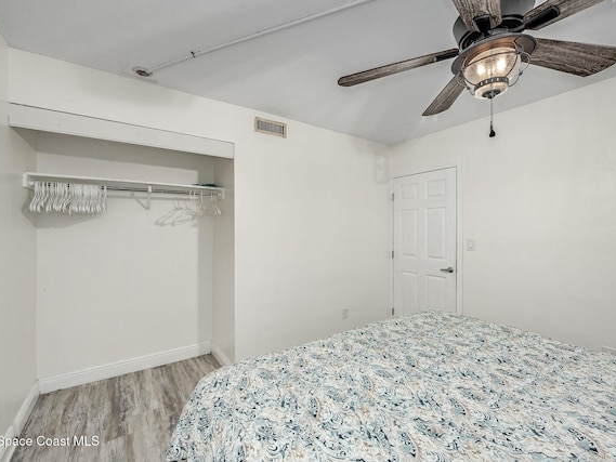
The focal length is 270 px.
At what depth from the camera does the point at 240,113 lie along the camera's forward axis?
2555 millimetres

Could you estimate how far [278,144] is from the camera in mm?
2791

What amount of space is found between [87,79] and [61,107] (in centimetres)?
28

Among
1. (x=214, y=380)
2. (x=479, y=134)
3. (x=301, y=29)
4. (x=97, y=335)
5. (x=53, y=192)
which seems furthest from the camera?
(x=479, y=134)

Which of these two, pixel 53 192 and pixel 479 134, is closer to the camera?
pixel 53 192

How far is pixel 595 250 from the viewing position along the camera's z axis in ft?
7.35

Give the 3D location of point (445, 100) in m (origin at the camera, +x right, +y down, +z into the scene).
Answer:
(0.82, -0.78, 1.66)

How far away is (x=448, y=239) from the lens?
3.12m

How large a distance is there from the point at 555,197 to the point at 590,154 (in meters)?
0.38

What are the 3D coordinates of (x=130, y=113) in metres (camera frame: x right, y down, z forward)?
(-1.39, -0.92, 2.08)

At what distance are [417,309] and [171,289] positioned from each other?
2853mm

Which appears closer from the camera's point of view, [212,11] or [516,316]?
[212,11]

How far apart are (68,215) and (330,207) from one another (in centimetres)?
249

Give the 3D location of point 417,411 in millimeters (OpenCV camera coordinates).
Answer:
(424, 705, 1081)

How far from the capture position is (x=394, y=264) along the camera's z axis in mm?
3677

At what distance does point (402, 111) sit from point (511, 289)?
2001 millimetres

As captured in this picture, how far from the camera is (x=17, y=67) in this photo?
1.72 metres

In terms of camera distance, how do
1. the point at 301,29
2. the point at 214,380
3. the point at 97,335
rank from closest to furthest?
the point at 214,380 < the point at 301,29 < the point at 97,335

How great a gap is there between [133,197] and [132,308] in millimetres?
1061

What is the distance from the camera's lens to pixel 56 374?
2.20 m

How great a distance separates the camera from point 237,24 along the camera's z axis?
155 centimetres

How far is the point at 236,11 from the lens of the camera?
1.46 m
